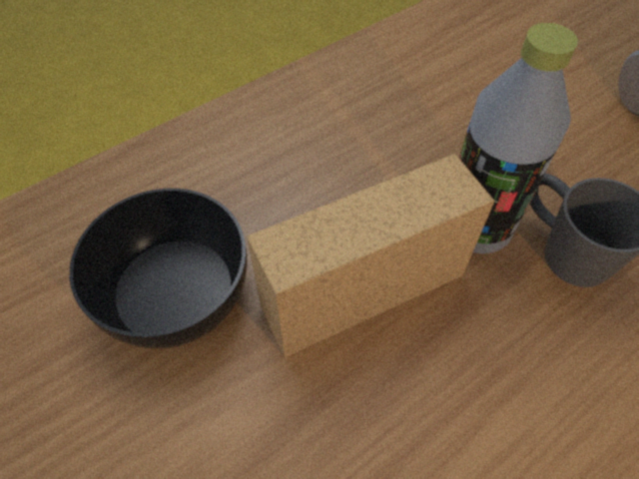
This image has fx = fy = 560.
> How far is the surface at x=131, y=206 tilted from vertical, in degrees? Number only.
3
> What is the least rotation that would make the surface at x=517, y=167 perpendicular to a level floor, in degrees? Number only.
0
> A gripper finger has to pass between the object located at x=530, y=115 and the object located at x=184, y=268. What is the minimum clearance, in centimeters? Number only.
17.3
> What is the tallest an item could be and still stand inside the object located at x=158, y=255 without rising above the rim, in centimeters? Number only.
5.1
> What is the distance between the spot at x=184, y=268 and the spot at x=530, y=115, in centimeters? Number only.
29.4
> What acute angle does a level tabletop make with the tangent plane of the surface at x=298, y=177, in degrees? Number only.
0
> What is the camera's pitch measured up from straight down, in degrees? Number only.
34
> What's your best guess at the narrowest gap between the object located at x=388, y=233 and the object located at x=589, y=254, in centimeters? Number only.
6.8
